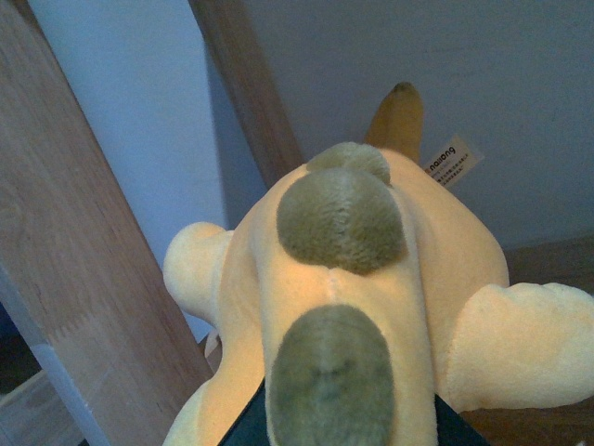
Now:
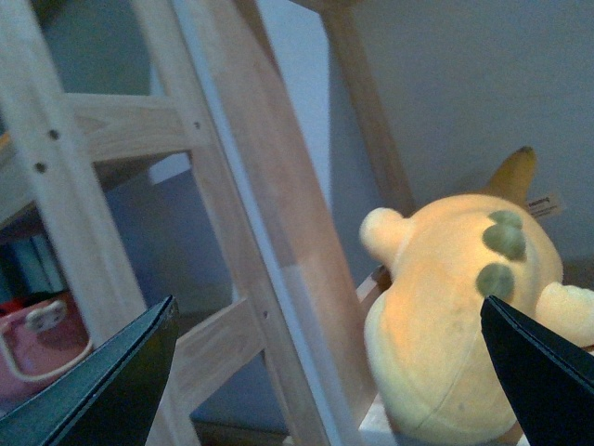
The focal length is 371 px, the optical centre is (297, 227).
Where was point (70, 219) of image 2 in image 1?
out of view
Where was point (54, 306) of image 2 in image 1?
out of view
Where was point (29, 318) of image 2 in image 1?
out of view
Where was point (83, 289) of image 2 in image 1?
out of view
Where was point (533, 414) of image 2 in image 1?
on the gripper
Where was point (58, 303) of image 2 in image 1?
out of view
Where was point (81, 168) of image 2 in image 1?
out of view
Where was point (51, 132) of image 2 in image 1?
out of view
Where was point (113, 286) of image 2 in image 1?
out of view
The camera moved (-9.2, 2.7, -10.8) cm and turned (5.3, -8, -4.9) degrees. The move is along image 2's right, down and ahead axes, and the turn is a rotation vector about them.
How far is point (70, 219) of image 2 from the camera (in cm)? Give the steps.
In image 1: out of view, so can't triangulate
Depth ≈ 38.1 cm
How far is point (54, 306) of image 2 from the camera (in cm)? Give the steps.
In image 1: out of view, so can't triangulate
Depth ≈ 52.5 cm
